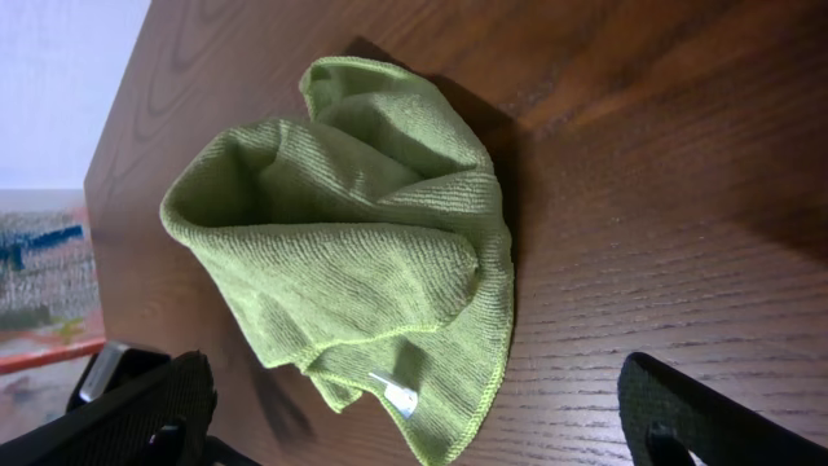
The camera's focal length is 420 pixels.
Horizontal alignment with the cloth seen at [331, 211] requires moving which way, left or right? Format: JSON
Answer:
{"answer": "left"}
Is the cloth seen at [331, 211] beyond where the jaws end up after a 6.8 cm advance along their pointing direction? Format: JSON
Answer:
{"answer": true}
